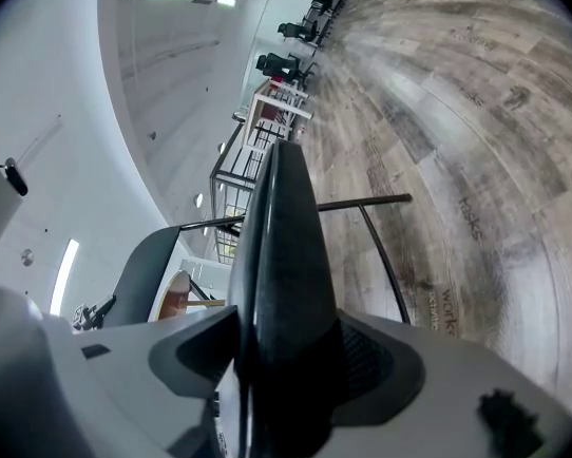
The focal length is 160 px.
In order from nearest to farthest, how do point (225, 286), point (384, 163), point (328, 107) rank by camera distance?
point (384, 163) → point (328, 107) → point (225, 286)

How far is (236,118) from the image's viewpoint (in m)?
1.82

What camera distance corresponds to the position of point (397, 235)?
0.41 m

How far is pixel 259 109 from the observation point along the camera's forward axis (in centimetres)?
191.5

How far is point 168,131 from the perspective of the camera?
3.63m

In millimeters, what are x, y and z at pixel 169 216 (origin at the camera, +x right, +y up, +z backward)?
(-2711, 288, -3184)

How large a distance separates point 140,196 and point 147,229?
6.658 feet

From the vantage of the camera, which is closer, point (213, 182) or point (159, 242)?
point (159, 242)

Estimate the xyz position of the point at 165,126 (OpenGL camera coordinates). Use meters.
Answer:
(-3.454, 2.965, -3.403)

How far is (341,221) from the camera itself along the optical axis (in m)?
0.70

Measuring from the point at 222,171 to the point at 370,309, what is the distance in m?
2.23

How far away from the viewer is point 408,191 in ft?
1.31

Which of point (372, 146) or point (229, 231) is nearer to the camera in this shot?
point (229, 231)

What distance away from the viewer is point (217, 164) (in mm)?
2055

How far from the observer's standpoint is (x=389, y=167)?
48.5 centimetres

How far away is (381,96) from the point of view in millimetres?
557

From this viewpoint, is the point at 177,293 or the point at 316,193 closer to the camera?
the point at 177,293

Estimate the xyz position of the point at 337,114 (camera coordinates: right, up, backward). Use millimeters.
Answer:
(383, 857, -1004)

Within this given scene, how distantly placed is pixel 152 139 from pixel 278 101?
3959mm

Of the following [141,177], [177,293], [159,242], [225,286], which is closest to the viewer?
[159,242]

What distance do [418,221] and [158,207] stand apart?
3655mm

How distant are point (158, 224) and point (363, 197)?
175.19 inches

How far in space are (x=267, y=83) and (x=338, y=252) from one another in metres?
2.52
